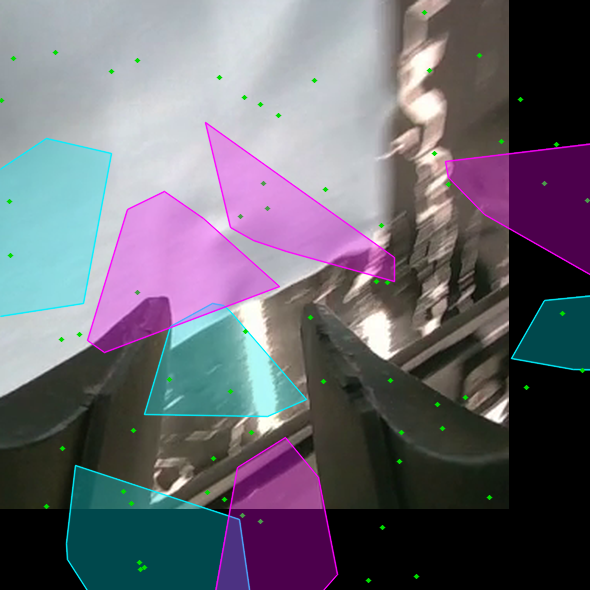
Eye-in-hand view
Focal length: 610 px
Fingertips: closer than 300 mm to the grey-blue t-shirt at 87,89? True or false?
true

